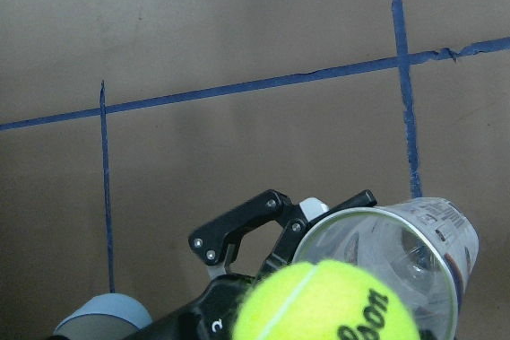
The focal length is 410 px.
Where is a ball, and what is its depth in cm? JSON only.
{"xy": [329, 300], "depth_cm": 12.7}
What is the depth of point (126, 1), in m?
0.545
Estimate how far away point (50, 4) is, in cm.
61.2
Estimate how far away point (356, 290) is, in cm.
12.9
